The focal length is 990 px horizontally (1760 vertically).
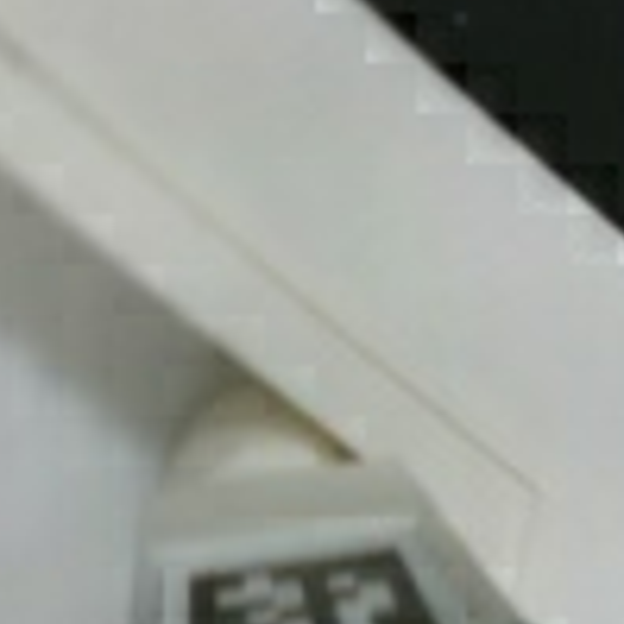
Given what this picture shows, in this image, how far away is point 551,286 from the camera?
0.124 m

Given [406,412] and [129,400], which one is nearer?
[406,412]

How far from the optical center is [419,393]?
12.3 centimetres

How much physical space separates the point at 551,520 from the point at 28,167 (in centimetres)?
6.8

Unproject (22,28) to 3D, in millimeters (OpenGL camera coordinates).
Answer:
(-33, 18, -115)

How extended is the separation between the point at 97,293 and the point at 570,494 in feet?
0.221

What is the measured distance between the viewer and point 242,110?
4.66 inches

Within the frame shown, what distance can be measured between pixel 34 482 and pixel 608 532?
0.261 feet

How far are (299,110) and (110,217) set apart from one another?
23 millimetres

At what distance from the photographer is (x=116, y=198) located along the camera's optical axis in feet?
0.385

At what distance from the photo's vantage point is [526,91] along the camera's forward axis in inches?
5.91

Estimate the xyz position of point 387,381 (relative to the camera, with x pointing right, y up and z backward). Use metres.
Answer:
(0.009, -0.005, -0.122)

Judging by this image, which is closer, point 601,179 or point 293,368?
point 293,368

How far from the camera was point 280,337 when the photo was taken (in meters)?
0.120

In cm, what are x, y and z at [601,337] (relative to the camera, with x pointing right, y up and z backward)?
(3.6, -0.2, -12.5)

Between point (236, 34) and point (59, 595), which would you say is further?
point (59, 595)

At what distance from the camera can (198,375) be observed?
14.5cm

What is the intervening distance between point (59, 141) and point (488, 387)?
5.4cm

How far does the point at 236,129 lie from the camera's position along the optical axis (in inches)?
4.66

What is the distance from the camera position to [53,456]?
0.143 metres
